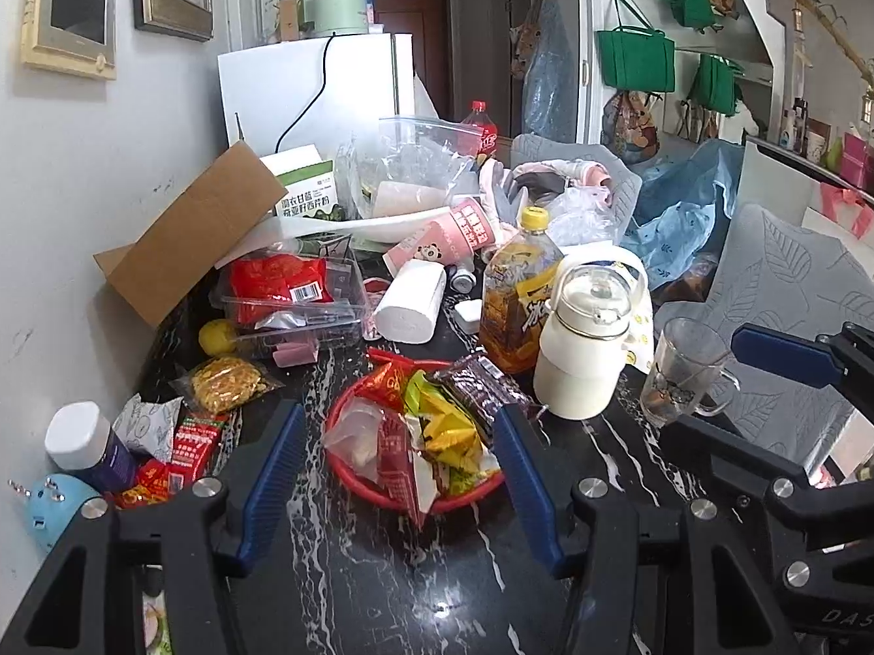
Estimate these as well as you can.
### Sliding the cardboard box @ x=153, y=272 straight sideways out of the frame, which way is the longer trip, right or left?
right

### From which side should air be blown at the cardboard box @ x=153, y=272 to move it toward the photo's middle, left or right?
left

